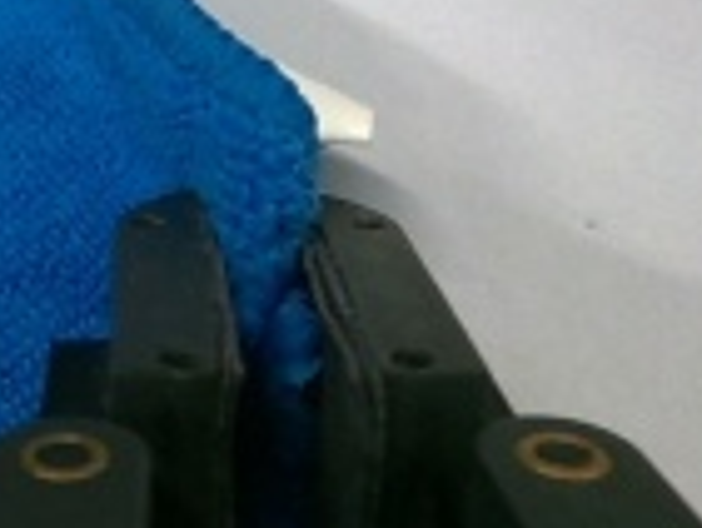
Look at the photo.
### Is the small white tag @ [346, 122] further back in the scene than the spot at pixel [206, 57]?
Yes

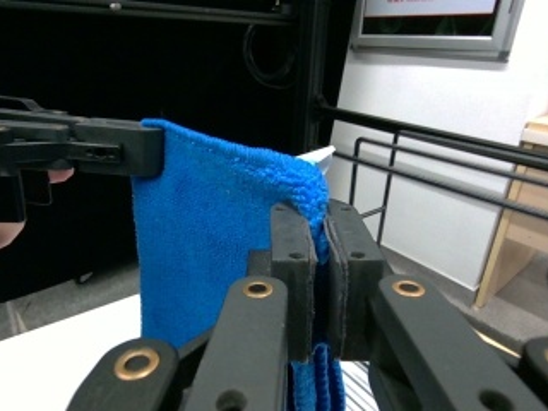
### Is the spot at pixel [464, 41] further back in the scene than the cloth @ [206, 238]?
Yes

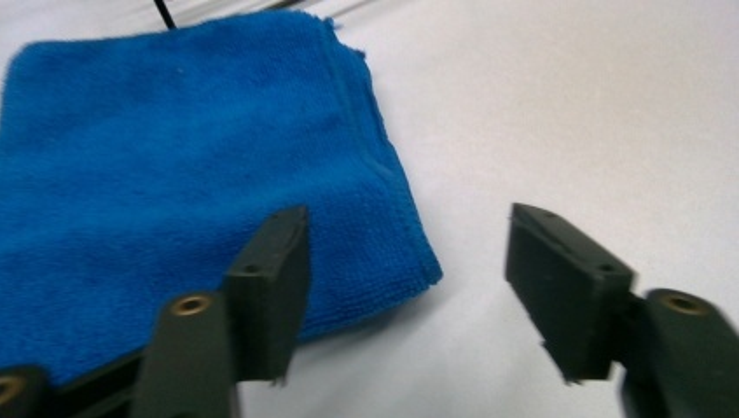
### Is the folded blue microfibre cloth @ [172, 184] further back in the scene than the spot at pixel [635, 107]?
No

